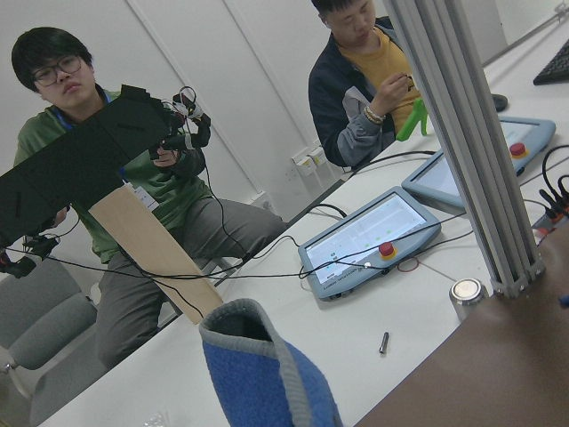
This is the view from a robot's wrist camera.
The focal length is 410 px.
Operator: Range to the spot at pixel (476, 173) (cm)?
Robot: It's about 45.6 cm away.
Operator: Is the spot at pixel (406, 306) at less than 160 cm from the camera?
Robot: Yep
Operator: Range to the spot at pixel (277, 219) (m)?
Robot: Its depth is about 1.275 m.
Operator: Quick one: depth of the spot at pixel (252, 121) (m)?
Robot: Depth: 2.349 m.
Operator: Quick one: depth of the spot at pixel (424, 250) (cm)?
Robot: It's roughly 84.9 cm from the lens.
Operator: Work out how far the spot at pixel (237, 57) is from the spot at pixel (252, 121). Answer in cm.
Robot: Somewhere around 34.7 cm.
